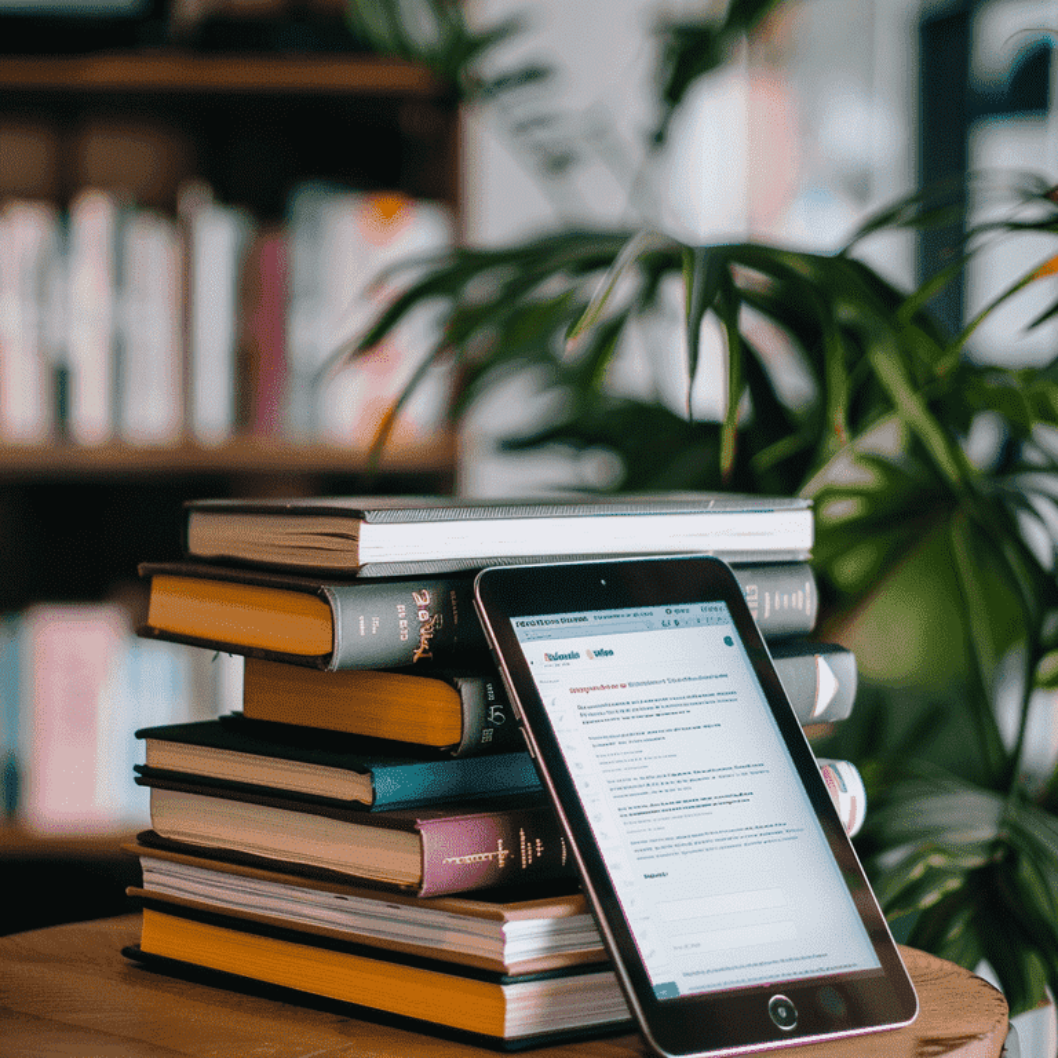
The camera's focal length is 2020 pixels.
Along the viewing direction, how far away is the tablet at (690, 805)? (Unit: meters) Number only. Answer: 0.770
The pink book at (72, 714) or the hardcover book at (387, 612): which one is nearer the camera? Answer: hardcover book
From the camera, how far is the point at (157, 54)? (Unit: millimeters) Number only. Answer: 1643
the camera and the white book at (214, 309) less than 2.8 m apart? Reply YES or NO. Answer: YES.
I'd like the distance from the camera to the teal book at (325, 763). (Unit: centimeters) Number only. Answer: 77.0
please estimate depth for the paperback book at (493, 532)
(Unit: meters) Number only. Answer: 0.800
